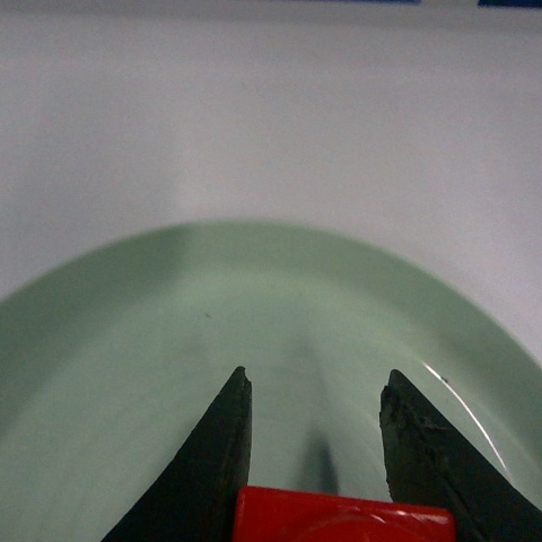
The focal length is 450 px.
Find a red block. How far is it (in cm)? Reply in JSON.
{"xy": [342, 522], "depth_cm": 6.4}
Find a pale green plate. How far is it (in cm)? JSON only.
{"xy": [76, 372], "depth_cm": 12.3}
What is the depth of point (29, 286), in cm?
13.3
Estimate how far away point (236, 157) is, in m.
0.183
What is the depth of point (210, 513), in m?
0.063
